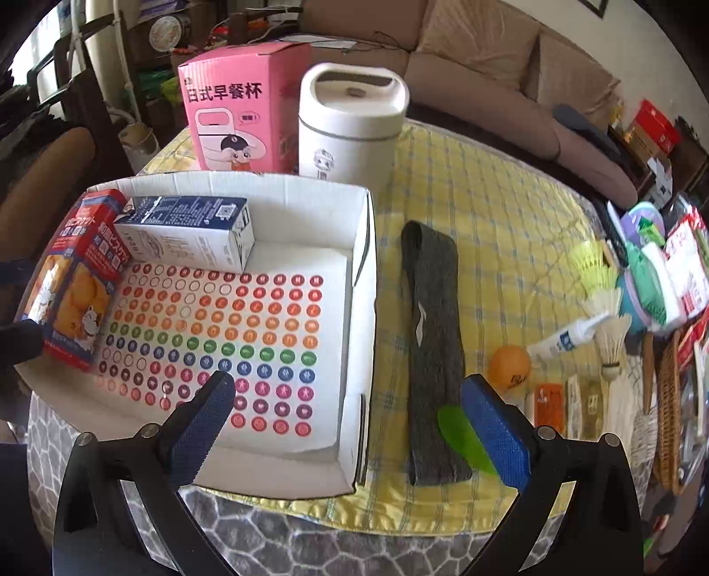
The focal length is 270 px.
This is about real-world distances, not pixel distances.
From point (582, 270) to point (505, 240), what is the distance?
5.27 inches

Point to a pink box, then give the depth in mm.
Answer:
(239, 106), 185 mm

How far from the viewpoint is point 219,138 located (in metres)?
0.215

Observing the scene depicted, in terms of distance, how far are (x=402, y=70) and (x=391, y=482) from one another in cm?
105.0

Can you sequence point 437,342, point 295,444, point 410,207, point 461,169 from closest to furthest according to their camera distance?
point 295,444 < point 437,342 < point 410,207 < point 461,169

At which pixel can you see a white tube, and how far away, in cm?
(563, 339), 17.7 cm

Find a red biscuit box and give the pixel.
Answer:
[75, 275]

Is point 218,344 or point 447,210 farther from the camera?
point 447,210

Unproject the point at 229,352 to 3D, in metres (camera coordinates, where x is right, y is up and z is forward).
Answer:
(-0.089, -0.044, 0.188)

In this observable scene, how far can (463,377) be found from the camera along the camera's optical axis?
20.2 cm

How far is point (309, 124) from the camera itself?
0.617 ft

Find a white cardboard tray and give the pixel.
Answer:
(361, 283)

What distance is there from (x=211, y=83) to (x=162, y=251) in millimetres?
158

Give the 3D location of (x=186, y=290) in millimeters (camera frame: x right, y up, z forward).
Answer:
(-140, 3, 207)

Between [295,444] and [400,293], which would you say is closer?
[295,444]

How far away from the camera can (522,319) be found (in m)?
0.242

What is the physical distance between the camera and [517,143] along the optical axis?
73.4 cm

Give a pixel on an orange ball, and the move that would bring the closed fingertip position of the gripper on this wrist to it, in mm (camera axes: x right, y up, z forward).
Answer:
(509, 365), offset (127, -20, 56)

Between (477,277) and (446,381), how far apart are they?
119 mm

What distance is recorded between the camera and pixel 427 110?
738 mm

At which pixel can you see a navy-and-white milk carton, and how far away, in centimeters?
[186, 231], 17.7 centimeters

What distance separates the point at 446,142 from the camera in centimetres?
38.6

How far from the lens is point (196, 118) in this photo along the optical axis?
195mm
